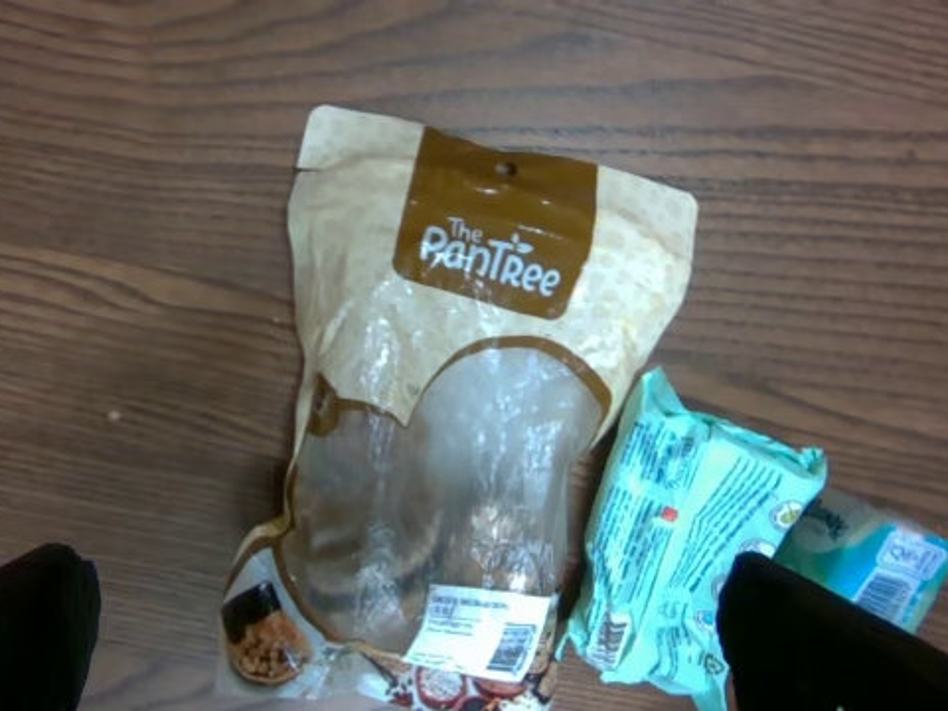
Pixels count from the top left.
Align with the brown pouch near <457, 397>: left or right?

right

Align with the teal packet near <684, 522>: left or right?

right

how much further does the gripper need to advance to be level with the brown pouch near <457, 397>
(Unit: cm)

13.3

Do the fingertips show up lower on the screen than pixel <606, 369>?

yes

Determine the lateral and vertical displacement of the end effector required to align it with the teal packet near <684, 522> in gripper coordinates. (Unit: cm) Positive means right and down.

[10.7, 9.0]

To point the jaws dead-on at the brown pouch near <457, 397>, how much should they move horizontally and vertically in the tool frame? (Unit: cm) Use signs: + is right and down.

[2.1, 4.5]

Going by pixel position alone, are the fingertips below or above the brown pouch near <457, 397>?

below

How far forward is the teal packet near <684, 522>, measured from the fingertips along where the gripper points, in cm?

11.8

